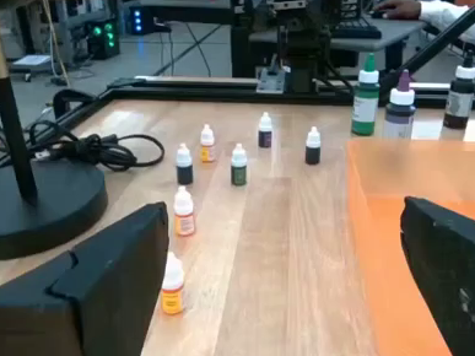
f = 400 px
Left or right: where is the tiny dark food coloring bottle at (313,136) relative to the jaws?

right

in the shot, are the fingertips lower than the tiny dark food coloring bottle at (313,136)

yes

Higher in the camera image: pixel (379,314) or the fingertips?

the fingertips

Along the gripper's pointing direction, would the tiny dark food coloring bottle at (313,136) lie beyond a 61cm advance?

no

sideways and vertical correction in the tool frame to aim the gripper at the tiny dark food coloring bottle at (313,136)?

right by 7.8cm and down by 11.8cm

